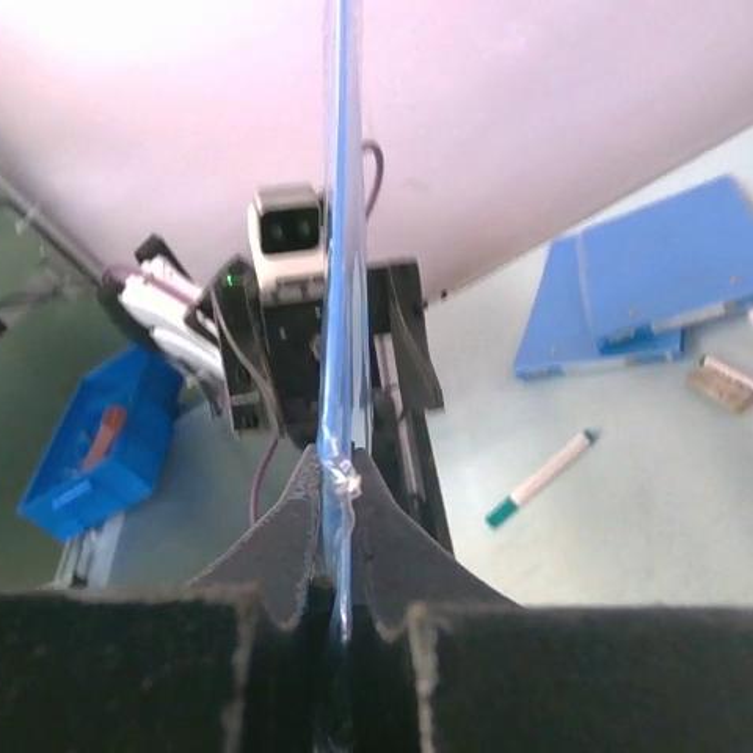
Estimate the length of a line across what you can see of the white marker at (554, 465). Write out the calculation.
Real size ≈ 12.6 cm
Opposite edges: (488, 524), (594, 431)
Size in pixels = √((594 - 488)² + (524 - 431)²) = 141 px
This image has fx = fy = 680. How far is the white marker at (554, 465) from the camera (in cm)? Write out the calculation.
Depth = focal length · real size / size in pixels = 680 · 12.6 / 141 = 60.8 cm
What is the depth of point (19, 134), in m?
0.809
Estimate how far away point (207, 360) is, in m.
0.703
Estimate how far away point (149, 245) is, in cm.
71.9
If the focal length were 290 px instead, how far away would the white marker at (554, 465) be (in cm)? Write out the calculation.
Depth = focal length · real size / size in pixels = 290 · 12.6 / 141 = 25.9 cm
